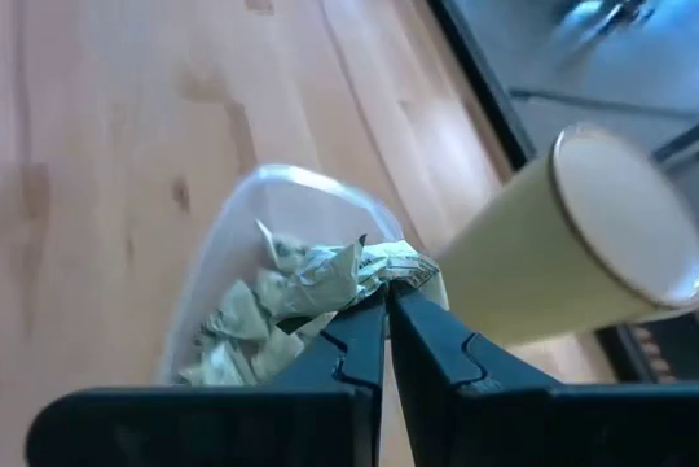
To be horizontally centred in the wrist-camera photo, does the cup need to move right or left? Left.
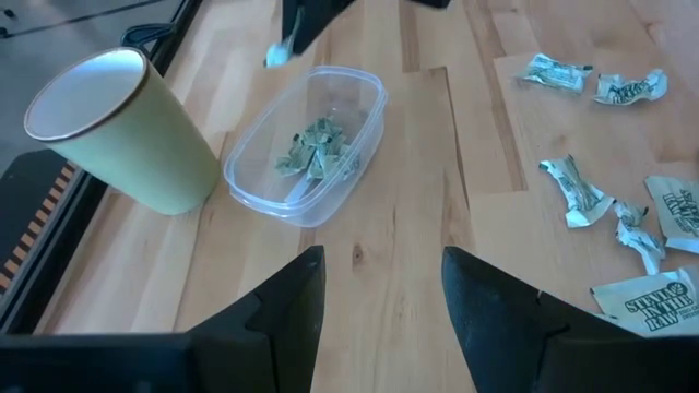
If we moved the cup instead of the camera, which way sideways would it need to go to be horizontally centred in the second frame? Right.
